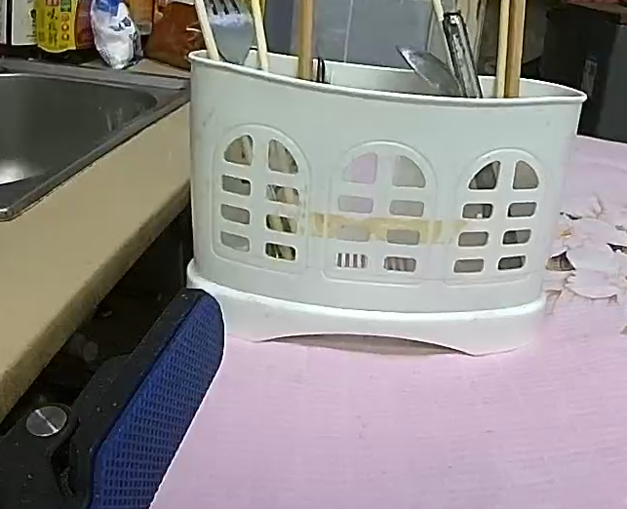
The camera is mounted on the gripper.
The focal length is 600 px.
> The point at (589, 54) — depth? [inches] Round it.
49in.
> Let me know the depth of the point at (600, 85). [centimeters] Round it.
119cm.
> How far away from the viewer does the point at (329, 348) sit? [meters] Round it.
0.28m.
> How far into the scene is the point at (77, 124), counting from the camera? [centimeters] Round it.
72cm.
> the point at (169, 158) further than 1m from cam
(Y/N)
N.
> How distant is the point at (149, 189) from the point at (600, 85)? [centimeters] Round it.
112cm.
